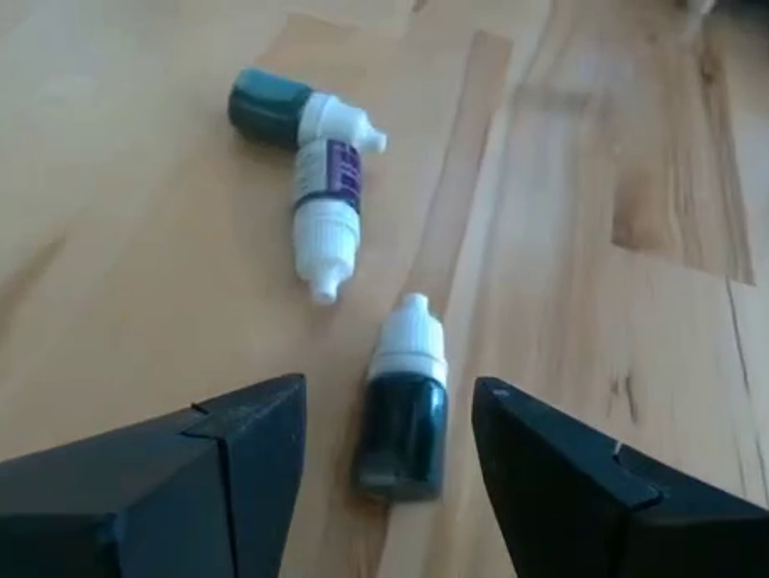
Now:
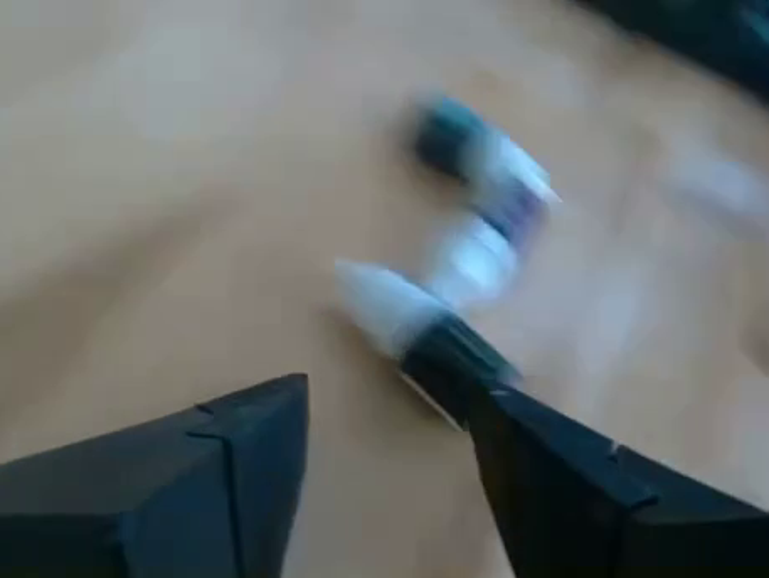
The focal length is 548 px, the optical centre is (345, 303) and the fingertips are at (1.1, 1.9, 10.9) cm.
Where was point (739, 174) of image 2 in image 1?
[580, 52]
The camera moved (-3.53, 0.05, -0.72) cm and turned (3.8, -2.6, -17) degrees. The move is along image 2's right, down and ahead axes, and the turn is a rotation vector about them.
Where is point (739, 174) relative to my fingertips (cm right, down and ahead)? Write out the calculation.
In image 1: (580, 52)
Lens distortion: small
Corrected for the turn = (580, 52) rotated by (-3.8, 2.6, 17) degrees = (662, 171)
Disparity in x = 662 − 739 = -77 px
Pixels from centre = 662 − 345 = 317 px
Depth = (focal length × move right − pixels from centre × move ahead) ÷ disparity = (548 × (-3.53) − 317 × (-0.72)) ÷ (-77) = (-1934.44 − (-228.24)) ÷ (-77) = -1706.2 ÷ (-77) = 22.2 cm
Right of the camera ≈ 16.2 cm
Down from the camera ≈ -5.3 cm
Offset = (right, down, depth) − fingertips = (16.2, -5.3, 22.2) − (1.1, 1.9, 10.9) = (15.1, -7.2, 11.3) cm
Is that point where the fingertips would close? no
